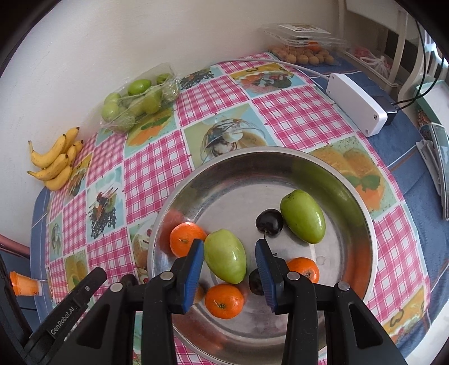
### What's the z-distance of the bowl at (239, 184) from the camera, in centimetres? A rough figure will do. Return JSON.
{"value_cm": 20}

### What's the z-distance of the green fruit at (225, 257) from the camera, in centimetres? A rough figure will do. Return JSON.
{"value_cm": 14}

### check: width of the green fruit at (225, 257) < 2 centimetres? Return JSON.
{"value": false}

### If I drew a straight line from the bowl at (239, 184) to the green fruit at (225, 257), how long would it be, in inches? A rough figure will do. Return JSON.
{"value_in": 3}

